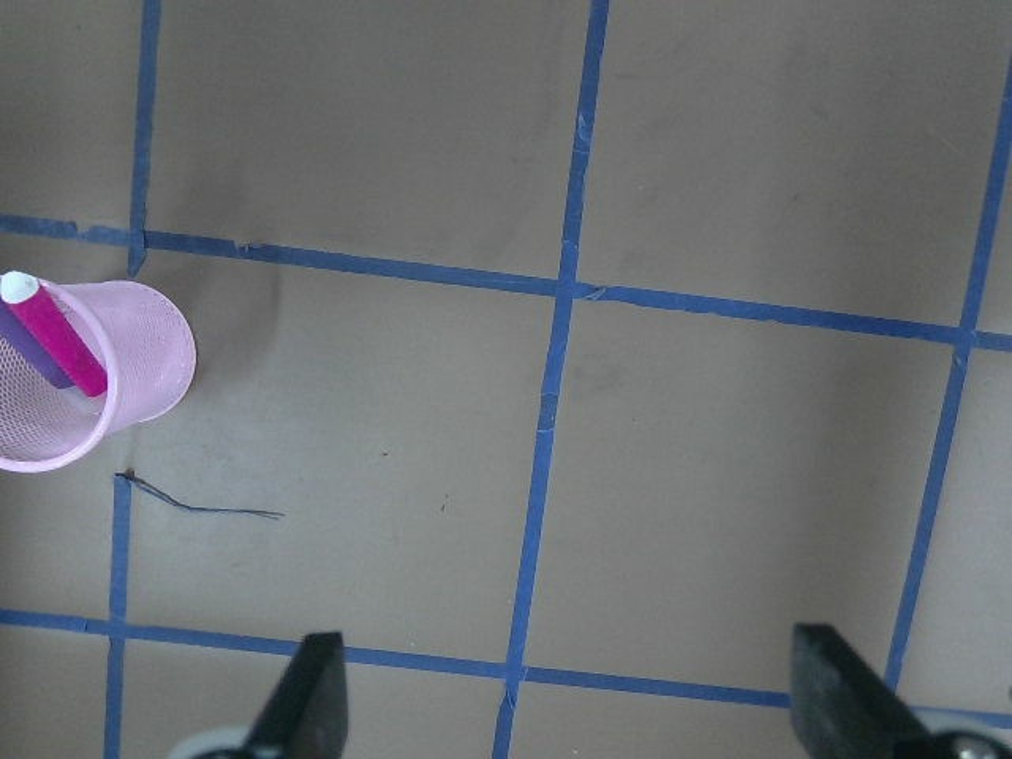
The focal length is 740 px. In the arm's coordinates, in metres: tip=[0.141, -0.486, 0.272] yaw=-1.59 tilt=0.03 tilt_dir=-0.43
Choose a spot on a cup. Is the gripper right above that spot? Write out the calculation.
Cup: at (135, 370)
Going straight down, the gripper lands at: (524, 437)
Error right in the picture ≈ -0.187 m
Error up in the picture ≈ 0.051 m
Picture right, in the arm's axes = (cos(yaw), sin(yaw)) = (cos(-1.59), sin(-1.59)) = (-0.019, -1.000)
Picture up, in the arm's axes = (-sin(yaw), cos(yaw)) = (1.000, -0.019)
Move = error right × picture right + error up × picture up = -0.187 × (-0.019, -1.000) + 0.051 × (1.000, -0.019) = (0.055, 0.186) m
Target = tip + move = (0.141, -0.486) + (0.055, 0.186) = (0.196, -0.300) m
Distance to move = √(0.055² + 0.186²) = 0.194 m
Lined up (within 0.02 m)? 0.194 ≥ 0.02, so no
